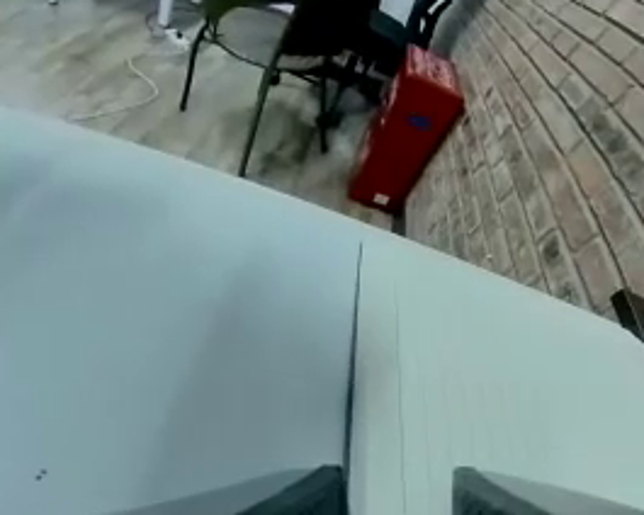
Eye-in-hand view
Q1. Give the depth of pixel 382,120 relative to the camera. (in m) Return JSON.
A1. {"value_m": 1.204}

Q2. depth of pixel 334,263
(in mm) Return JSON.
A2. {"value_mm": 170}

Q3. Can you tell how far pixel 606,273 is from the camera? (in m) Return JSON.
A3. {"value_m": 0.384}

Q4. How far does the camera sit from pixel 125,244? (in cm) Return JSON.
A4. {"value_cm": 15.0}

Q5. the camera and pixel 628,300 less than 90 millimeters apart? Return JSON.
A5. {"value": false}

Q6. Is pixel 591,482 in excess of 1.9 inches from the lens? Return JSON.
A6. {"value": true}

